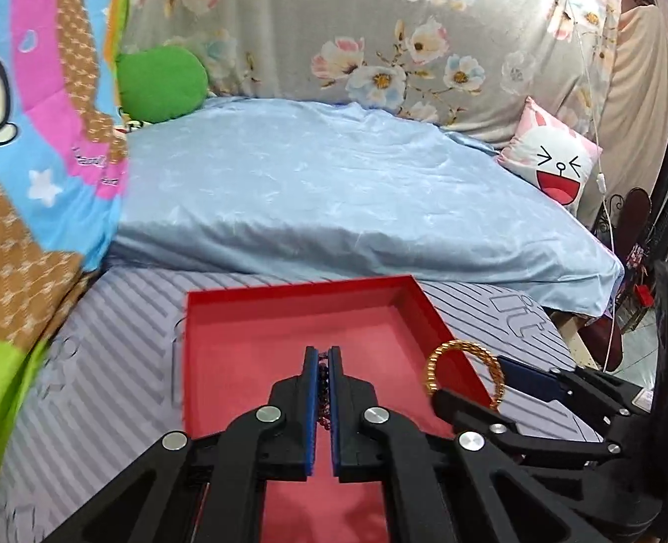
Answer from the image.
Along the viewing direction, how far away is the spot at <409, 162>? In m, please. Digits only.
0.716

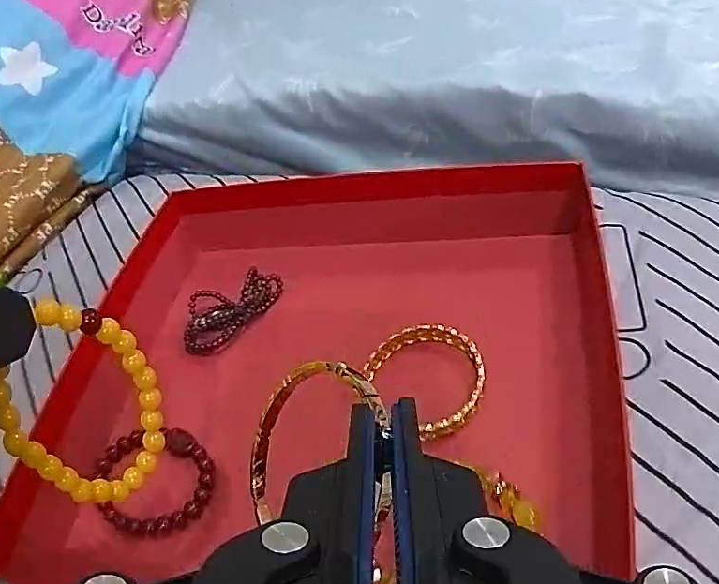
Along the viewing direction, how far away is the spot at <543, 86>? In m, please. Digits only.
0.365

